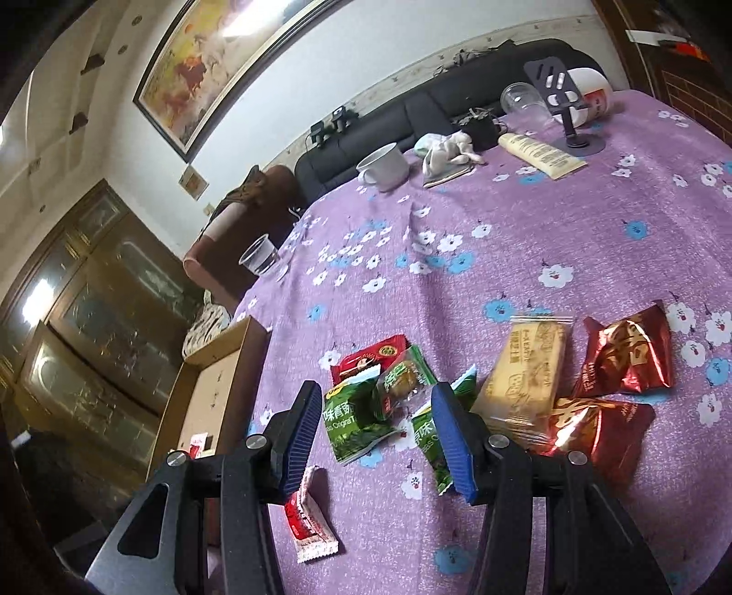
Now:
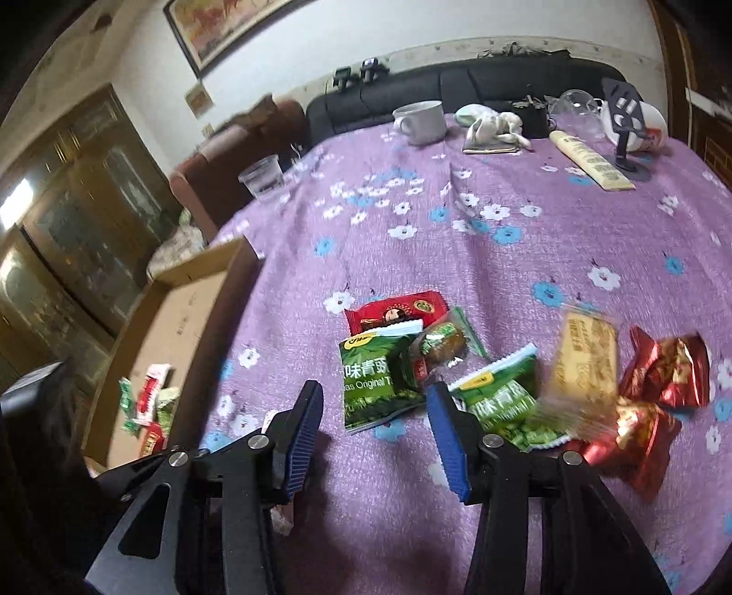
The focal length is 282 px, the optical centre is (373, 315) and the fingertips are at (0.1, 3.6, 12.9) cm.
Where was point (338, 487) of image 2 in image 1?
[336, 509]
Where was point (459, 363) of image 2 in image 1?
[415, 395]
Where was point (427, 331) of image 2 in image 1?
[386, 373]
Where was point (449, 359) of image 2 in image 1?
[408, 392]
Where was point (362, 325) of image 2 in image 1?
[341, 377]
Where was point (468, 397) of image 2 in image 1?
[416, 422]
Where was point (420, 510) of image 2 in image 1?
[397, 521]
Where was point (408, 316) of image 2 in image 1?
[374, 362]
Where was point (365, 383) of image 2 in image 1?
[339, 423]
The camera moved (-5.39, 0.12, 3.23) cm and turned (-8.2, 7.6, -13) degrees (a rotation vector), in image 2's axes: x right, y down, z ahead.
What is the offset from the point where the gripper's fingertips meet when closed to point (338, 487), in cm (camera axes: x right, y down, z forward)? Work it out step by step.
Match in image 1: (336, 509)
Lens distortion: too large to triangulate
Depth by eye ≈ 13.7 cm
Right of the camera ≈ -2.0 cm
Down from the camera ≈ 9.7 cm
From the fingertips = (right, down, depth) − fingertips = (-2.0, 9.7, 13.7) − (0.1, 3.6, 12.9) = (-2.1, 6.1, 0.8) cm
Between the fingers? no
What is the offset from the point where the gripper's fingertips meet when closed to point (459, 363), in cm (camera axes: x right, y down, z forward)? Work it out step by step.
Match in image 1: (415, 395)
Lens distortion: small
With the camera's turn undone = (415, 395) rotated by (8.2, -7.6, 13) degrees = (363, 356)
Disparity in x = 363 − 459 = -96 px
Pixels from centre = 363 − 373 = -10 px
Depth = (focal length × move right − pixels from centre × move ahead) ÷ disparity = (282 × (-5.39) − (-10) × 3.23) ÷ (-96) = (-1519.98 − (-32.3)) ÷ (-96) = -1487.68 ÷ (-96) = 15.5 cm
Right of the camera ≈ 4.9 cm
Down from the camera ≈ 2.8 cm
From the fingertips = (right, down, depth) − fingertips = (4.9, 2.8, 15.5) − (0.1, 3.6, 12.9) = (4.8, -0.8, 2.6) cm
Between the fingers? no
